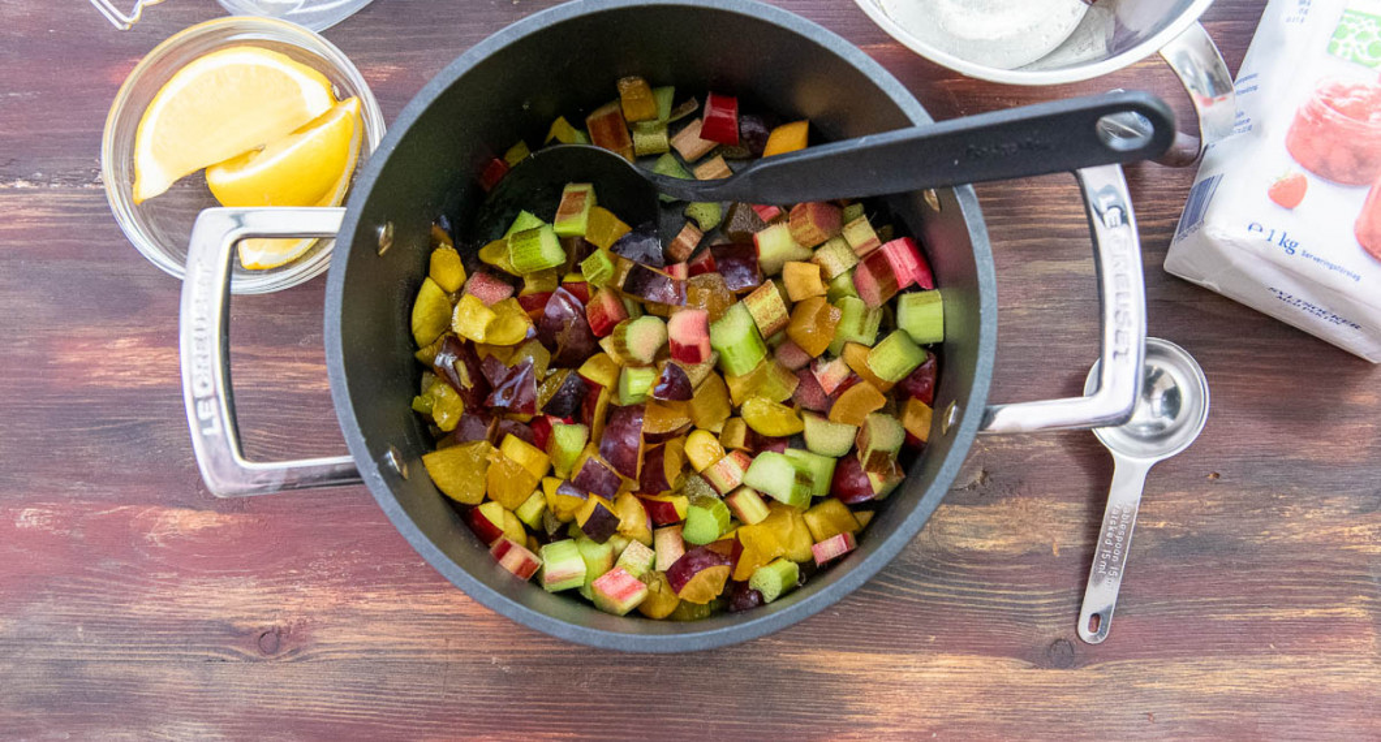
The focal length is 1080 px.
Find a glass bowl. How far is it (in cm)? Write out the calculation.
Position in the image: (192, 193)
Edge pixels: (140, 251), (302, 27)
Size in the image = √((302 − 140)² + (251 − 27)²) = 276 px
Real size ≈ 11.5 cm
Depth = focal length × real size / size in the image = 1080 × 11.5 / 276 = 45.0 cm
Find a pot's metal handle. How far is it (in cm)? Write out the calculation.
Position in the image: (214, 352)
Edge pixels: (231, 208), (245, 495)
Size in the image = √((245 − 231)² + (495 − 208)²) = 287 px
Real size ≈ 8.8 cm
Depth = focal length × real size / size in the image = 1080 × 8.8 / 287 = 33.1 cm
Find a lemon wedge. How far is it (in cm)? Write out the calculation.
Position in the image: (223, 113)
Edge pixels: (134, 158), (314, 69)
Size in the image = √((314 − 134)² + (158 − 69)²) = 201 px
Real size ≈ 7.9 cm
Depth = focal length × real size / size in the image = 1080 × 7.9 / 201 = 42.4 cm
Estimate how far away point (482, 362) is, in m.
0.417
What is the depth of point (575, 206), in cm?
41.7
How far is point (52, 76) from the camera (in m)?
0.448
